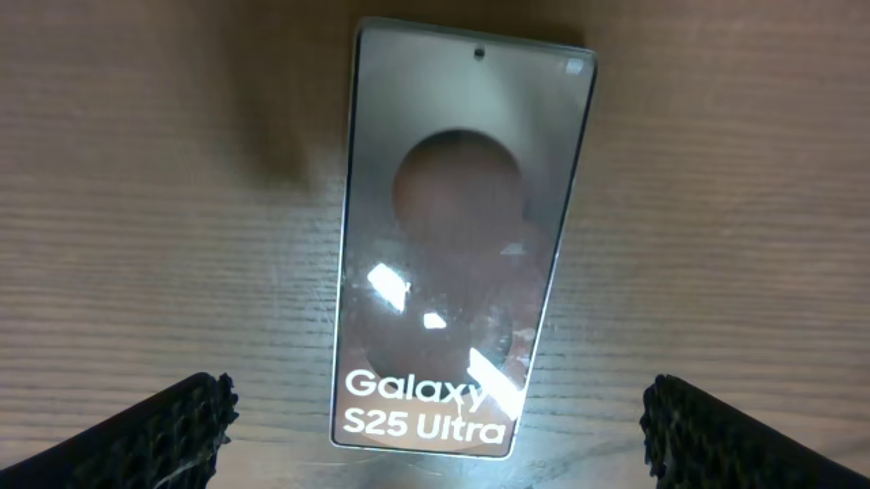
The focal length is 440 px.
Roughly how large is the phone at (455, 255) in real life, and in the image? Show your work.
Real size ≈ 16.0 cm
Edge pixels: (436, 452), (478, 33)
Size in the image = √((478 − 436)² + (452 − 33)²) = 421 px
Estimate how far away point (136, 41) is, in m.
0.136
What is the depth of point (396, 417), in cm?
17.8
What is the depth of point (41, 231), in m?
0.153
